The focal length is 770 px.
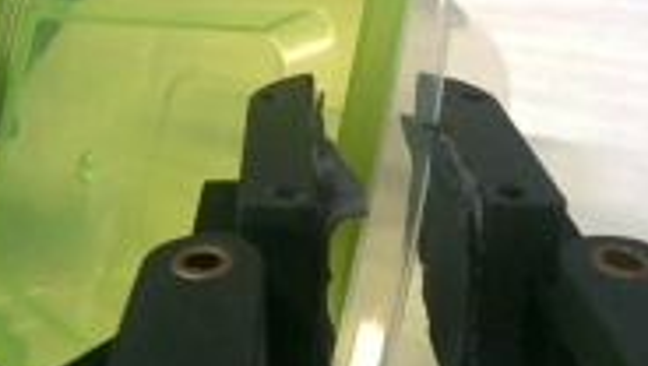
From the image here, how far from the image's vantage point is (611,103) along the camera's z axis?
0.159 metres

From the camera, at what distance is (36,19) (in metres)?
0.194

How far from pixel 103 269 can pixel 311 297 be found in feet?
0.418

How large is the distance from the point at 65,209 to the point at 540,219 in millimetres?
147

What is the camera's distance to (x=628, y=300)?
0.065 metres

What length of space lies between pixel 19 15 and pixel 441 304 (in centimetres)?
15.4

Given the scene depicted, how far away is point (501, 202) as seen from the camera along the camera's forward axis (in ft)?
0.247

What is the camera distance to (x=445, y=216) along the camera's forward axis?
85 millimetres

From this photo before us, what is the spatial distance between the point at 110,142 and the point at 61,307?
4.3 cm

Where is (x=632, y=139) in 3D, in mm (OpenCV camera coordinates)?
(61, -9, 154)

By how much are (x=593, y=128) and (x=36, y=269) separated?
13.7 centimetres

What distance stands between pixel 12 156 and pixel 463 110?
0.475 ft

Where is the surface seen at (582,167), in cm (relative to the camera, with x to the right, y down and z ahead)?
(5.3, -0.4, 15.8)

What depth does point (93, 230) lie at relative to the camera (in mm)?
192

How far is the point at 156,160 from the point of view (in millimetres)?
182

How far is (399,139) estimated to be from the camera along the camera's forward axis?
3.84 inches

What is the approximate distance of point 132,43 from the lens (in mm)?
183

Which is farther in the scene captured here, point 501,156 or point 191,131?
point 191,131

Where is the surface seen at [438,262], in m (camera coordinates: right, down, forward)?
(0.013, 0.009, 0.087)

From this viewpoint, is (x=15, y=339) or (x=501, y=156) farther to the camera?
(x=15, y=339)
